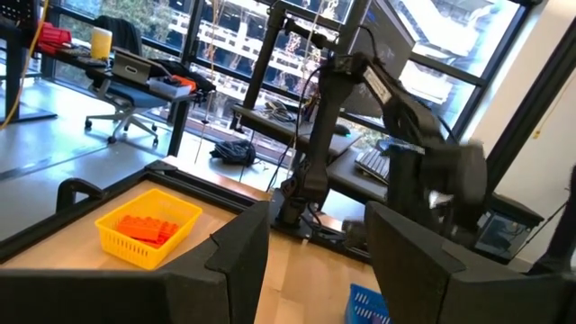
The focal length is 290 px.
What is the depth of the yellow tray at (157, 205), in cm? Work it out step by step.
True size ~ 15.3 cm
Opposite edges: (114, 254), (174, 197)
Size in the image = sqrt((174 - 114)**2 + (254 - 197)**2) = 83 px
Distance from the camera = focal length * true size / size in the image = 290 * 15.3 / 83 = 53.5 cm
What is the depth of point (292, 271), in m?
0.60
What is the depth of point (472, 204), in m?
0.38
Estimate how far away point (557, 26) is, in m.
2.58
